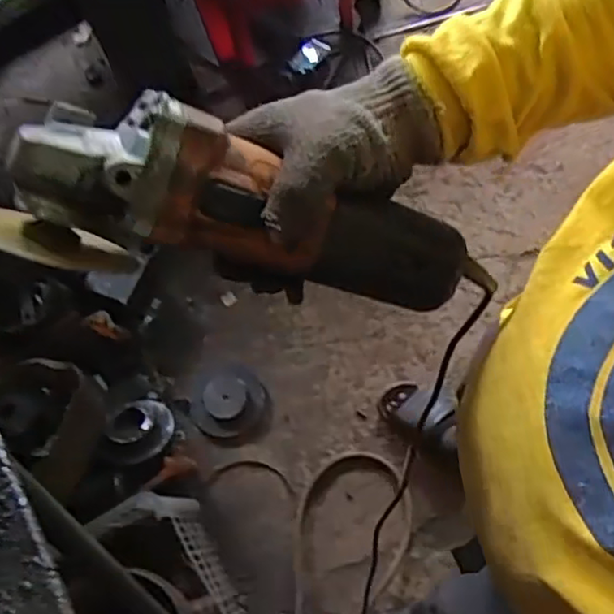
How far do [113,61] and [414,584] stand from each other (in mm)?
1302

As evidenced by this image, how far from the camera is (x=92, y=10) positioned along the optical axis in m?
1.466

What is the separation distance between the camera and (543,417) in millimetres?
271

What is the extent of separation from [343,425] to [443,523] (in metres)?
0.267

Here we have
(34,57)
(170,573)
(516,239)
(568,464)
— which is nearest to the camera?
(568,464)

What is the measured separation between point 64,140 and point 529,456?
25.8 cm

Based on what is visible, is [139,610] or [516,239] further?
[516,239]

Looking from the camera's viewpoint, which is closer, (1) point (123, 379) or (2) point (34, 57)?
(1) point (123, 379)

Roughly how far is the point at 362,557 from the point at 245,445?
0.304 metres

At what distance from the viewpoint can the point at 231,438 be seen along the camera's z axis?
4.097ft

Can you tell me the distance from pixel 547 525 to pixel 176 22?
1.540 m

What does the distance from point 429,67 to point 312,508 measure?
1.007 meters

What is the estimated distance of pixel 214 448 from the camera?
124.5 cm

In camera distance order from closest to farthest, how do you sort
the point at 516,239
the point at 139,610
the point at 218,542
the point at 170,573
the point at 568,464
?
the point at 568,464 < the point at 139,610 < the point at 170,573 < the point at 218,542 < the point at 516,239

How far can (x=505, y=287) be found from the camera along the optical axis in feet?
4.304

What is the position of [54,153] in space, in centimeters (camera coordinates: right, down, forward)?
(-11.5, -7.0, 30.3)

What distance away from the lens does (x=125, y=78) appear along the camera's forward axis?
5.066 feet

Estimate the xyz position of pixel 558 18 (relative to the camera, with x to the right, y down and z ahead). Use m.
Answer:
(0.133, -0.152, 0.338)

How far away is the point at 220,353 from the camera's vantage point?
4.357 feet

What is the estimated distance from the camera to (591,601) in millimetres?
245

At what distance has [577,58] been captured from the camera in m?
0.344

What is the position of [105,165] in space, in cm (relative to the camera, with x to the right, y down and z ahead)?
(-9.4, -6.6, 30.7)

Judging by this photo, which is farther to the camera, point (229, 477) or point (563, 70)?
point (229, 477)
